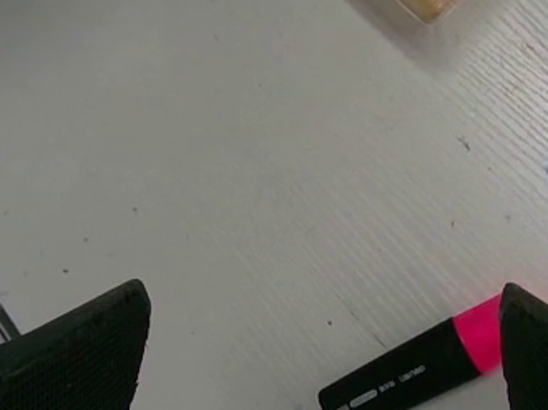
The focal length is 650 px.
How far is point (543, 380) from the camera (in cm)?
11.6
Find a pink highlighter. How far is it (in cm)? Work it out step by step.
Pixel: (454, 352)
Endpoints: (405, 342), (433, 397)
Size in pixels = √((433 − 405)² + (397 − 342)²) = 62 px
Actual size ≈ 2.6 cm
Depth = focal length × actual size / size in pixels = 650 × 2.6 / 62 = 27.3 cm
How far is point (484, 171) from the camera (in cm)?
29.2
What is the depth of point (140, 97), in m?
0.353
